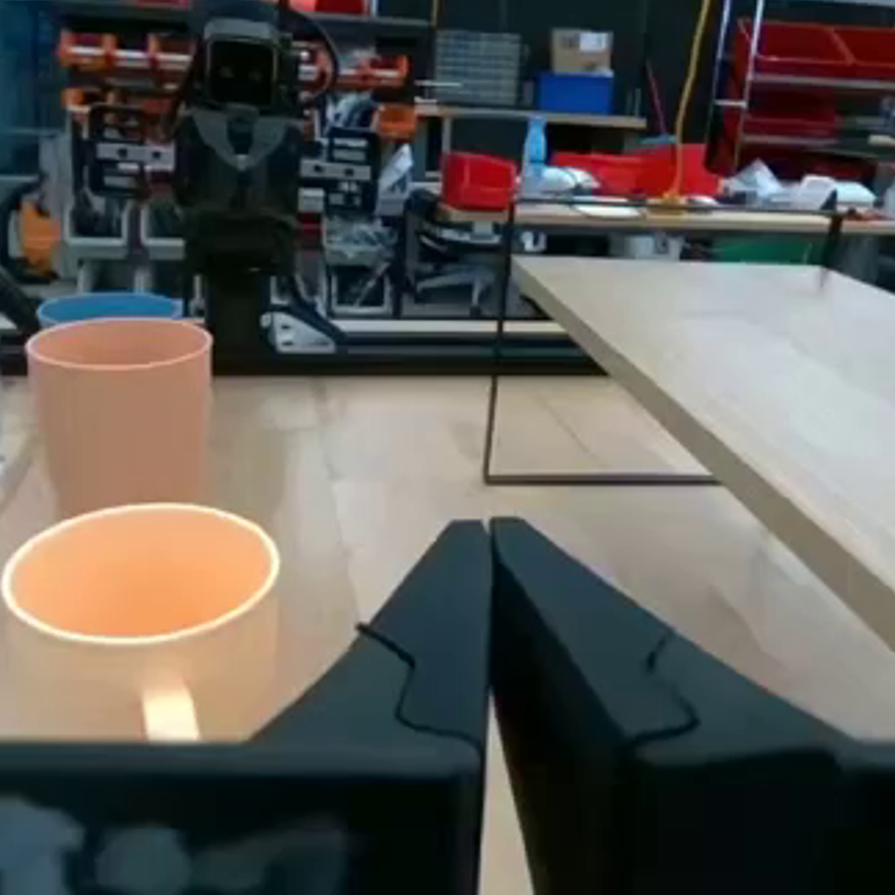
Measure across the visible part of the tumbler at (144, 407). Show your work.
True size ≈ 7.1 cm
Opposite edges: (36, 419), (212, 400)
Apparent size = √((212 - 36)² + (419 - 400)²) = 177 px
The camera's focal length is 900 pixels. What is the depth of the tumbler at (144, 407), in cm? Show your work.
Distance from the camera = focal length × true size / apparent size = 900 × 7.1 / 177 = 36.1 cm
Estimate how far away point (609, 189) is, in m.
2.71
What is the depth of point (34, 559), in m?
0.29
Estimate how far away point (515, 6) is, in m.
4.42
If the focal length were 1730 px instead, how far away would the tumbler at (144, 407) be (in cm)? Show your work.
Distance from the camera = focal length × true size / apparent size = 1730 × 7.1 / 177 = 69.4 cm
